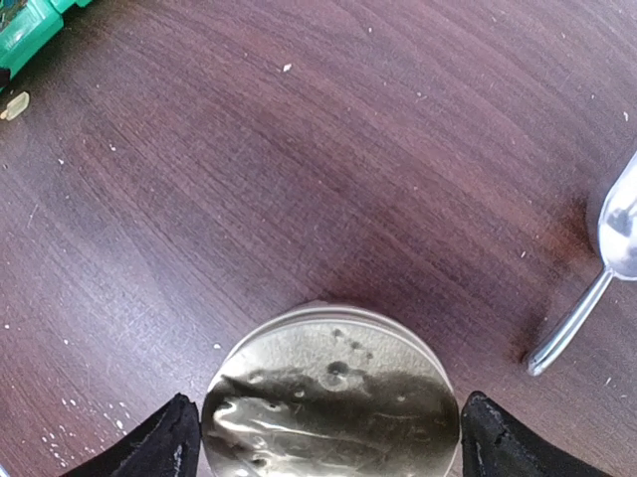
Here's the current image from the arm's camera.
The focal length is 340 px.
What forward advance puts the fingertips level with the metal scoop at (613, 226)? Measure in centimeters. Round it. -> The metal scoop at (613, 226) is 5cm ahead.
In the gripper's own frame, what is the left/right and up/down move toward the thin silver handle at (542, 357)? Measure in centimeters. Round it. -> Shift 10cm right and 2cm down.
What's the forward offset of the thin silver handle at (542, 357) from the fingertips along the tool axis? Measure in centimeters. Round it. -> The thin silver handle at (542, 357): 4cm.
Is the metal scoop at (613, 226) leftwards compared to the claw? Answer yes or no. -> no
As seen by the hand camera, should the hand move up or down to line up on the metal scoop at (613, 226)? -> Up, toward the metal scoop at (613, 226).
